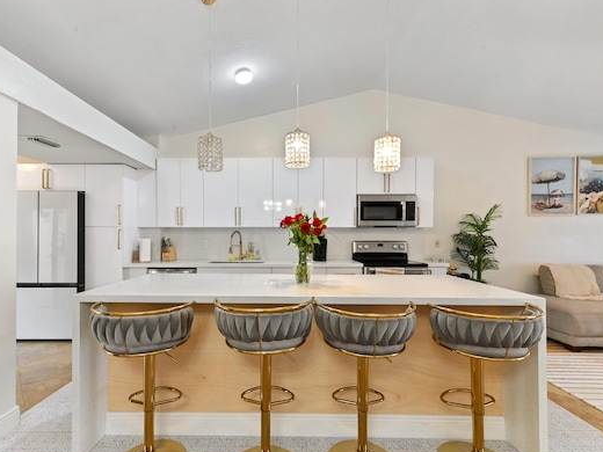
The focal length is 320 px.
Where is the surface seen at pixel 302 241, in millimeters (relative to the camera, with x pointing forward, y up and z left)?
(2079, -104, 2)

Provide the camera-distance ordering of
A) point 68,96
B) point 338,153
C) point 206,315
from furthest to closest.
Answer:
point 338,153, point 68,96, point 206,315

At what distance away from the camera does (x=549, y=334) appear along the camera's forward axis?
12.6ft

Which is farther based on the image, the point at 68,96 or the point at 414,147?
the point at 414,147

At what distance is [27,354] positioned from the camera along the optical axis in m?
3.09

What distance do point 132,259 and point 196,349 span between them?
2.49 meters

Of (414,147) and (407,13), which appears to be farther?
(414,147)

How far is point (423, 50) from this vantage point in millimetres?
3475

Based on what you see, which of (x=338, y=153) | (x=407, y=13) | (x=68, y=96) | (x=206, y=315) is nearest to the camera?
(x=206, y=315)

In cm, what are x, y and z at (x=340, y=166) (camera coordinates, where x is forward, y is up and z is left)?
(418, 76, -49)

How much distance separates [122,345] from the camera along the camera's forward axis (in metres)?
1.48

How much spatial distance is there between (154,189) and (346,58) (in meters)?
2.76

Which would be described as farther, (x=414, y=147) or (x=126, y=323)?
(x=414, y=147)

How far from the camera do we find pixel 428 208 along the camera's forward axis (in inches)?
166

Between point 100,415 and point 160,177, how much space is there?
2.86 m

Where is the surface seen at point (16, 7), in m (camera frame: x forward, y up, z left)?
(1.92, 1.37, 1.78)

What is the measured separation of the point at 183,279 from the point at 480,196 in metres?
4.11

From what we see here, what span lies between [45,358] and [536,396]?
4.02 metres

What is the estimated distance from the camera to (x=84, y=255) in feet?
11.4

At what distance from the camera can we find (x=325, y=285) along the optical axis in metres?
2.13

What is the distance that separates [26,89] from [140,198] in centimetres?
216

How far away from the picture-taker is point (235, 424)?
200 centimetres

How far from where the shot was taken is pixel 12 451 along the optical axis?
1.74 meters
